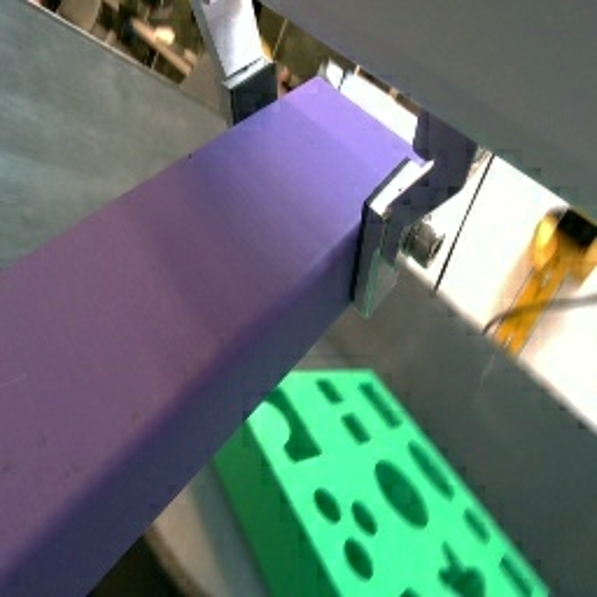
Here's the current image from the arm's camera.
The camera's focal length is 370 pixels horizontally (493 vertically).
Prompt: Find the depth of the point at [553, 516]. Use a full sentence.
Response: The z-distance from the camera to the point at [553, 516] is 42.9 cm.

Prompt: is the point at [451, 558] behind the point at [441, 131] depth-wise
(Y/N)
Response: Y

Prompt: Work out which of the point at [383, 68] and the point at [206, 255] is closer to the camera. Use a full sentence.
Response: Between the point at [383, 68] and the point at [206, 255], the one closer to the camera is the point at [383, 68].

Prompt: At what distance from the camera does the point at [164, 334] appear? Use a full sentence.
Response: In camera coordinates, the point at [164, 334] has a depth of 8.4 cm.

